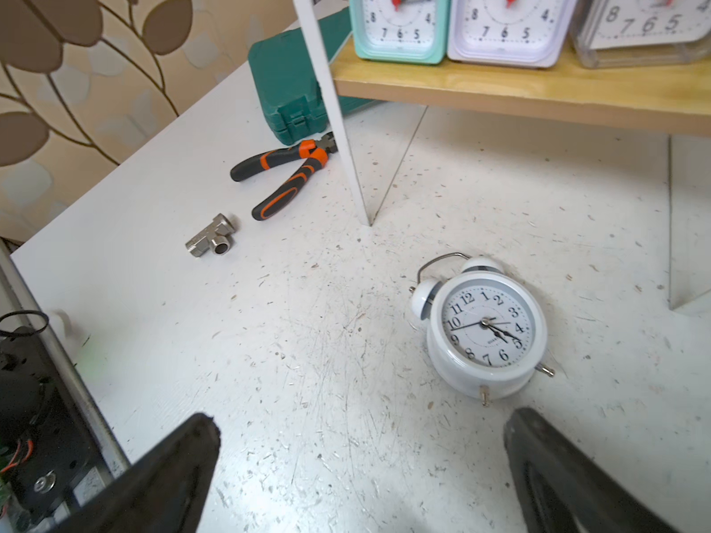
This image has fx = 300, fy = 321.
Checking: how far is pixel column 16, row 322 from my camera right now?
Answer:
36.0 centimetres
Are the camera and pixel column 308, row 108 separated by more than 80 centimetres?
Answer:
no
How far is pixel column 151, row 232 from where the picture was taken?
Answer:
39.4 centimetres
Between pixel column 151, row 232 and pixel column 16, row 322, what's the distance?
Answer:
17.4 centimetres
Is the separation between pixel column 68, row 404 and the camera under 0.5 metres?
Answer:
yes
